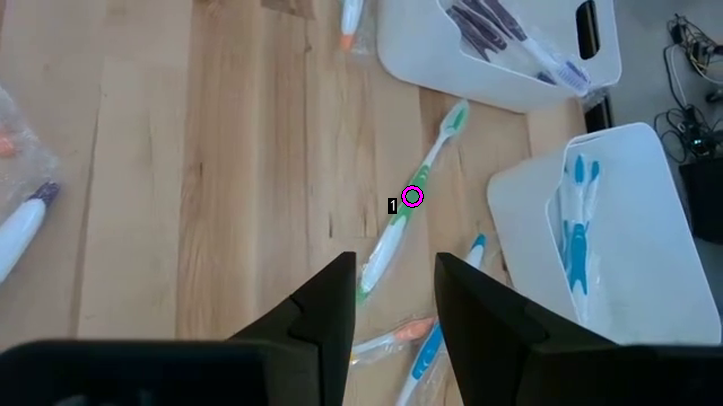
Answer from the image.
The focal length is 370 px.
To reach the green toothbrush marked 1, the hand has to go right.
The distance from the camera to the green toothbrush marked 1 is 283mm.
